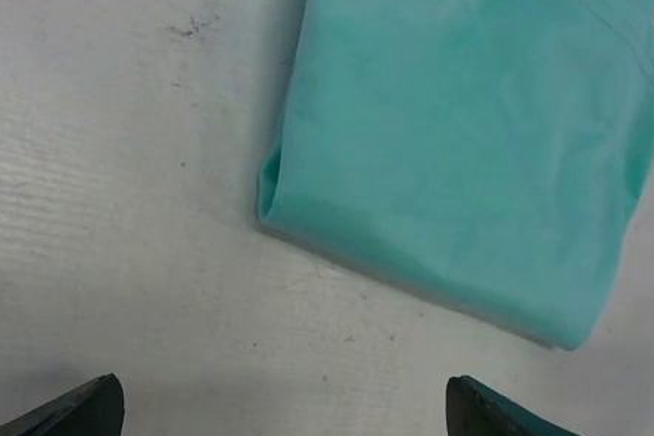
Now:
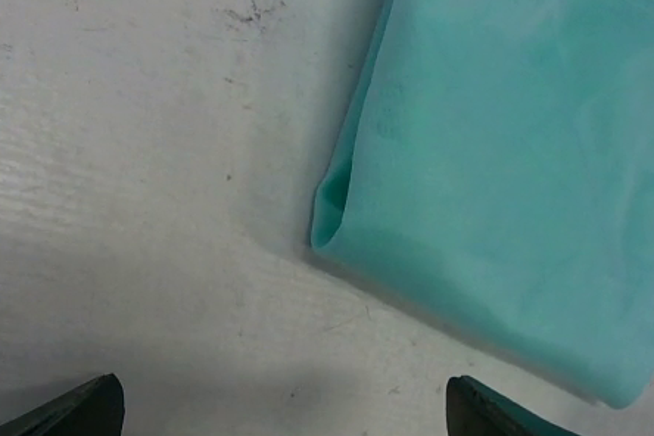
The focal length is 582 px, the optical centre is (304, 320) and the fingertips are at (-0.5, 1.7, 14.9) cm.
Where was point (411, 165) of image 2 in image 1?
[333, 144]
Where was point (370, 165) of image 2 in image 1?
[296, 147]
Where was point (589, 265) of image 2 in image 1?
[520, 219]
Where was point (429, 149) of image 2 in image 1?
[348, 130]
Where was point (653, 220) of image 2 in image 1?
[587, 175]
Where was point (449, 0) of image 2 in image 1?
[357, 2]
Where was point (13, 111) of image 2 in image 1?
[2, 124]
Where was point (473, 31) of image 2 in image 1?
[382, 26]
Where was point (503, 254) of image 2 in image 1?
[430, 213]
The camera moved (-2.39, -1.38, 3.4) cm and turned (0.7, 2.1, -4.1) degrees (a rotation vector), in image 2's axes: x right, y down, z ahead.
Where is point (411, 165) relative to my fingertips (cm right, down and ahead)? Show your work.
Same point in image 1: (333, 144)
Lens distortion: small
Without the rotation = (333, 144) rotated by (-0.7, -2.1, 4.1) degrees = (324, 154)
Shift in x = 324 - 411 = -87 px
Pixels from centre = 324 - 304 = 20 px
Depth = (focal length · move right - pixels from centre · move ahead) / shift = (582 · (-2.39) - 20 · 3.4) / (-87) = (-1390.98 - 68) / (-87) = -1458.98 / (-87) = 16.8 cm
Right of the camera = (x - centre x) · depth / focal length = (411 - 304) · 16.8 / 582 = 3.1 cm
Down from the camera = (y - centre y) · depth / focal length = (165 - 320) · 16.8 / 582 = -4.5 cm
Offset = (right, down, depth) - fingertips = (3.1, -4.5, 16.8) - (-0.5, 1.7, 14.9) = (3.6, -6.2, 1.9) cm
Between the fingers? no
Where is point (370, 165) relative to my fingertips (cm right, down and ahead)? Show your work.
Same point in image 1: (296, 147)
Lens distortion: small
Without the rotation = (296, 147) rotated by (-0.7, -2.1, 4.1) degrees = (287, 154)
Shift in x = 287 - 370 = -83 px
Pixels from centre = 287 - 304 = -17 px
Depth = (focal length · move right - pixels from centre · move ahead) / shift = (582 · (-2.39) - (-17) · 3.4) / (-83) = (-1390.98 - (-57.8)) / (-83) = -1333.18 / (-83) = 16.1 cm
Right of the camera = (x - centre x) · depth / focal length = (370 - 304) · 16.1 / 582 = 1.8 cm
Down from the camera = (y - centre y) · depth / focal length = (165 - 320) · 16.1 / 582 = -4.3 cm
Offset = (right, down, depth) - fingertips = (1.8, -4.3, 16.1) - (-0.5, 1.7, 14.9) = (2.3, -6.0, 1.2) cm
Between the fingers? no
